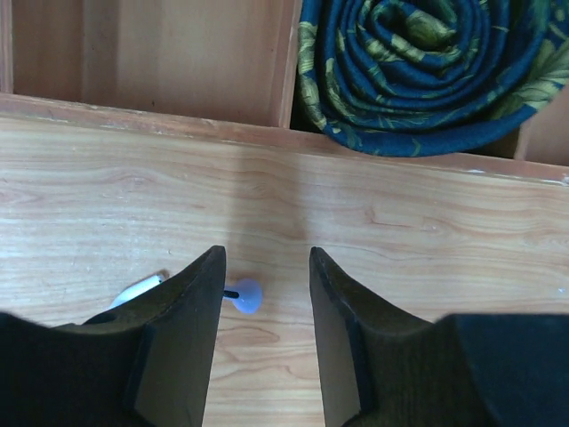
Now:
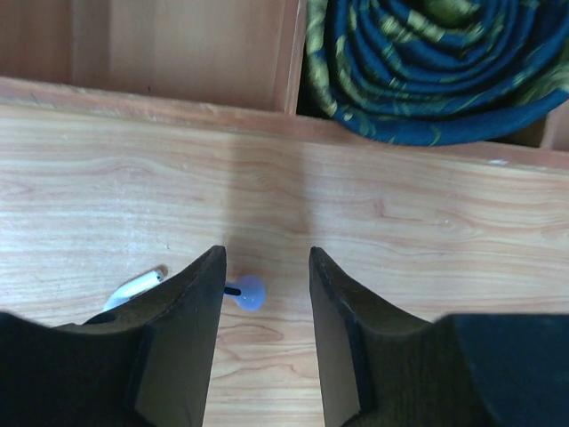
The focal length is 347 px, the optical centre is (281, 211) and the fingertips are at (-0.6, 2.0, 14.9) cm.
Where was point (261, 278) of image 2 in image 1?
[258, 281]
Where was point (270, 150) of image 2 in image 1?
[266, 161]
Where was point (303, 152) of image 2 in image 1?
[298, 162]
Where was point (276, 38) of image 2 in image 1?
[271, 58]
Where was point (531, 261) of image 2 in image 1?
[514, 265]
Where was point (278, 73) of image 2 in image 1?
[274, 89]
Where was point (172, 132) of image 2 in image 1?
[174, 143]
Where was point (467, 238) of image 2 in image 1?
[453, 244]
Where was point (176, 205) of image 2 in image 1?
[177, 213]
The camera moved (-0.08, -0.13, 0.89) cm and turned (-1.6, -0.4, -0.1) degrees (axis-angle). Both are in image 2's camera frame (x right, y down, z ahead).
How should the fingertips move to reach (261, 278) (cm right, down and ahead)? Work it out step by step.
Same point in image 1: (258, 281)
Lens distortion: small
Corrected for the turn = (258, 281) rotated by (1.6, 0.4, 0.1) degrees = (260, 271)
Shift in y = 271 - 278 = -7 px, too small to triangulate
Depth ~ 16.2 cm
Right of the camera = (x - centre x) * depth / focal length = (261 - 281) * 16.2 / 347 = -0.9 cm
Down from the camera = (y - centre y) * depth / focal length = (278 - 211) * 16.2 / 347 = 3.1 cm
Offset = (right, down, depth) - fingertips = (-0.9, 3.1, 16.2) - (-0.6, 2.0, 14.9) = (-0.3, 1.1, 1.3) cm
Between the fingers? maybe
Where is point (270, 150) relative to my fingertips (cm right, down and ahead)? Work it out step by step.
Same point in image 1: (266, 161)
Lens distortion: small
Corrected for the turn = (266, 161) rotated by (1.6, 0.4, 0.1) degrees = (268, 151)
Shift in x = 268 - 270 = -2 px, too small to triangulate
Depth ~ 15.1 cm
Right of the camera = (x - centre x) * depth / focal length = (270 - 281) * 15.1 / 347 = -0.5 cm
Down from the camera = (y - centre y) * depth / focal length = (150 - 211) * 15.1 / 347 = -2.7 cm
Offset = (right, down, depth) - fingertips = (-0.5, -2.7, 15.1) - (-0.6, 2.0, 14.9) = (0.1, -4.7, 0.2) cm
Between the fingers? no
